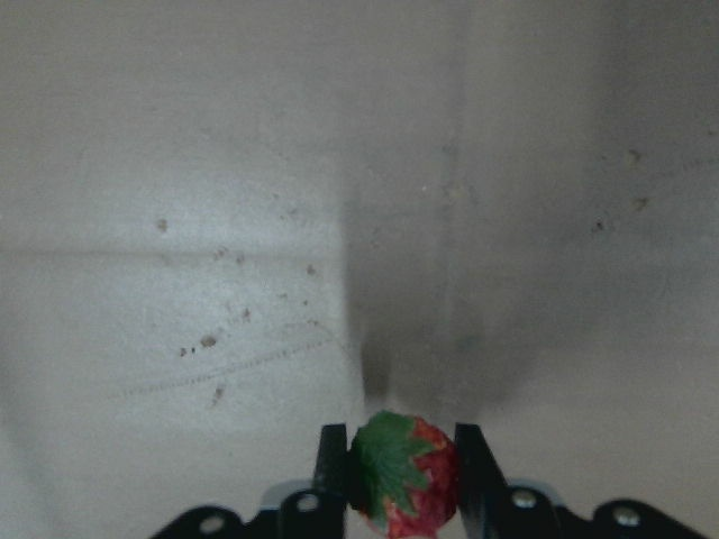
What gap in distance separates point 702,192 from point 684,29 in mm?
46

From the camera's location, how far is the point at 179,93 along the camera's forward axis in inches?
5.89

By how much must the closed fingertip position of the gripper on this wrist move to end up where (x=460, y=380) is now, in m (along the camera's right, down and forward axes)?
(0.020, -0.022, 0.010)

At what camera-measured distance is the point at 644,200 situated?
153 mm

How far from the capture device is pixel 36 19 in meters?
0.145

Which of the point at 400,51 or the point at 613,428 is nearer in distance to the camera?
the point at 400,51

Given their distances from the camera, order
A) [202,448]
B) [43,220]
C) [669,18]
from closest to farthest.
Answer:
1. [669,18]
2. [43,220]
3. [202,448]

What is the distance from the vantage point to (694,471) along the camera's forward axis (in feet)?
0.582

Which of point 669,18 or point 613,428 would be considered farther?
point 613,428

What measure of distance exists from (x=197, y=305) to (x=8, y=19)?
9.7cm

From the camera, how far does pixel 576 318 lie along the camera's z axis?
0.537 ft

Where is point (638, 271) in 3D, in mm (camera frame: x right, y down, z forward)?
(85, 0, 159)

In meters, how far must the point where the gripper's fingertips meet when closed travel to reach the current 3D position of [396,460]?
0.030

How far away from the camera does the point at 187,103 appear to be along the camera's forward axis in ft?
0.493

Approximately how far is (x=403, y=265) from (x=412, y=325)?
20mm

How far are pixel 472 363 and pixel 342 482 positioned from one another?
0.207 feet

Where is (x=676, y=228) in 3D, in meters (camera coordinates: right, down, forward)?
(0.094, -0.013, 0.155)

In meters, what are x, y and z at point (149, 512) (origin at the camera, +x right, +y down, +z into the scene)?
(-0.077, 0.088, 0.190)

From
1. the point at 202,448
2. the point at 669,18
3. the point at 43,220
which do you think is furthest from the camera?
the point at 202,448

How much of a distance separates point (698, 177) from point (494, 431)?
100mm

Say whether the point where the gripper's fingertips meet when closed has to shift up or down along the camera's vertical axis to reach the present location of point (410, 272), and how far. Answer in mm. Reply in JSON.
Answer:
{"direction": "up", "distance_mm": 57}

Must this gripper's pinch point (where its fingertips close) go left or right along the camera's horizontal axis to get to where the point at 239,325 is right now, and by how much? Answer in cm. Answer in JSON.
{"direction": "left", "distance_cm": 5.1}

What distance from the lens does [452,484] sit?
0.442 feet

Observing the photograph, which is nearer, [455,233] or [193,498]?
[455,233]

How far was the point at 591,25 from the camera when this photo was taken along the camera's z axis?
5.53 inches

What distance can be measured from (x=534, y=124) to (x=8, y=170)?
0.514ft

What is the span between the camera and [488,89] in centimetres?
14.6
